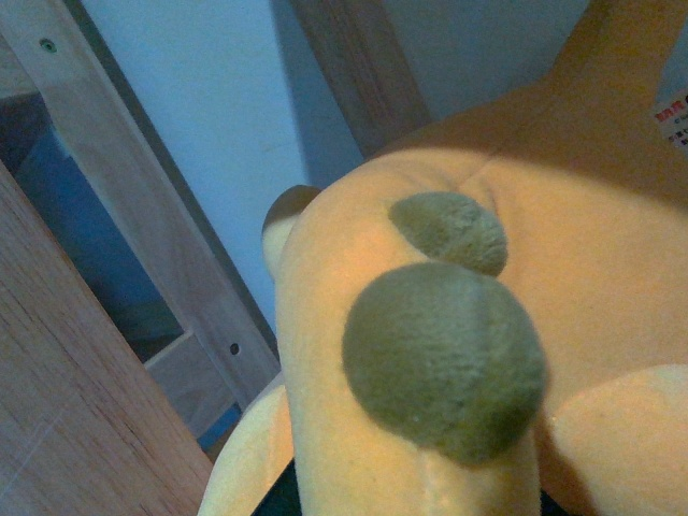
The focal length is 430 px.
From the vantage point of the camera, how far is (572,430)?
8.9cm

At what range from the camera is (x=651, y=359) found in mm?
93

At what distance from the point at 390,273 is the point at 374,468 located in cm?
2.7

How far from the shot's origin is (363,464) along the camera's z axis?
5.6 centimetres

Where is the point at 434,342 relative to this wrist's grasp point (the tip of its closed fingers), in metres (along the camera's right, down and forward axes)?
(0.004, -0.013, -0.047)

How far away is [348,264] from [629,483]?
2.79 inches

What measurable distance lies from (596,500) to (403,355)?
0.061m

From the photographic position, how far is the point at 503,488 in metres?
0.056

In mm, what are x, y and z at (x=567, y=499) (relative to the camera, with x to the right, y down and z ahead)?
(44, 47, 84)

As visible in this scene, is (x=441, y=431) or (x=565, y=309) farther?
(x=565, y=309)

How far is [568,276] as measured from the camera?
0.097 metres

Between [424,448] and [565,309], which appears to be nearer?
[424,448]

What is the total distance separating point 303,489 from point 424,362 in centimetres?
2.6

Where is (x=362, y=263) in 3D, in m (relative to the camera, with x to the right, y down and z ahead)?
(0.003, 0.000, 0.068)

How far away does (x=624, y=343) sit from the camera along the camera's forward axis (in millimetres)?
94

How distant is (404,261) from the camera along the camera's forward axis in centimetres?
6.8

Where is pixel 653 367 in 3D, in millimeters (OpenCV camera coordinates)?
(67, 23, 92)

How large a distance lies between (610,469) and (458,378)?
0.057m

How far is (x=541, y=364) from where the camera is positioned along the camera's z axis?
0.057 metres

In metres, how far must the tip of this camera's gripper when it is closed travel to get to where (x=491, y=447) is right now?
0.048

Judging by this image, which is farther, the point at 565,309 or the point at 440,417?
the point at 565,309

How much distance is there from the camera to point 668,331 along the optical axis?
9.4 centimetres
